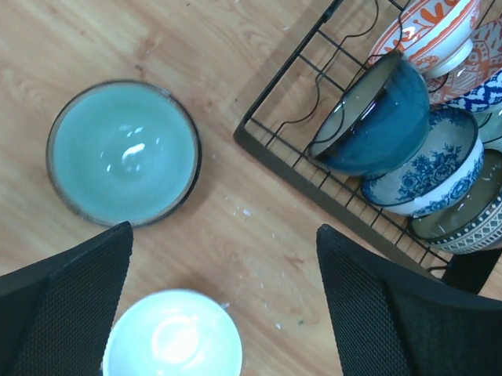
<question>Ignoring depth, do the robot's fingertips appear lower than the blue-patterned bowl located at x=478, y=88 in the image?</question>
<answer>yes</answer>
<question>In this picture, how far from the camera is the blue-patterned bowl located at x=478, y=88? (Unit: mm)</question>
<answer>around 307 mm</answer>
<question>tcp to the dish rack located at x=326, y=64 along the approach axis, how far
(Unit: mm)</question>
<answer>around 277 mm</answer>
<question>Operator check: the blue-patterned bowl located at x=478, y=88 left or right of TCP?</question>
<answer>right</answer>
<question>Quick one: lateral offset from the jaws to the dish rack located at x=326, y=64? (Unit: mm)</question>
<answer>right by 108 mm</answer>
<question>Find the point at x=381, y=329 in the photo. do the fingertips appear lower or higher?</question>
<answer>higher</answer>
